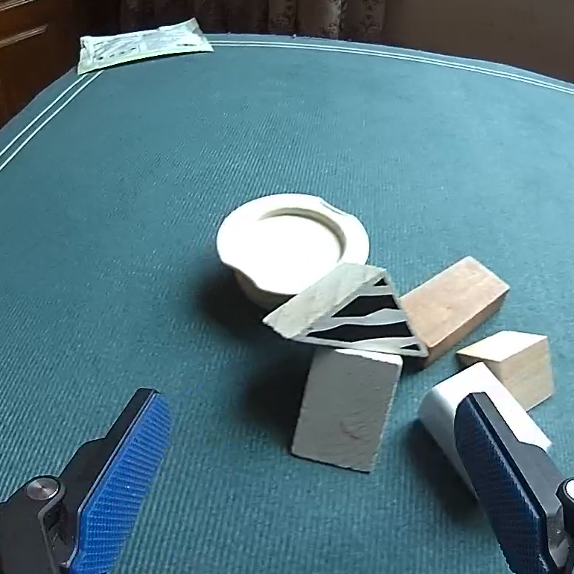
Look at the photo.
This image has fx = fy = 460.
Nudging the paper packet at x=143, y=45 so it sits further from the image's vertical centre line means moving it which way, right or left?
left
Suppose an object were set at the exact midpoint of the paper packet at x=143, y=45 and the pale stone block at x=346, y=418. Would it show up left of the paper packet at x=143, y=45 in the image?
no
Scanning the photo bottom row first and moving up, which gets encountered earlier, the zebra-striped wedge or the pale stone block at x=346, y=418?
the pale stone block
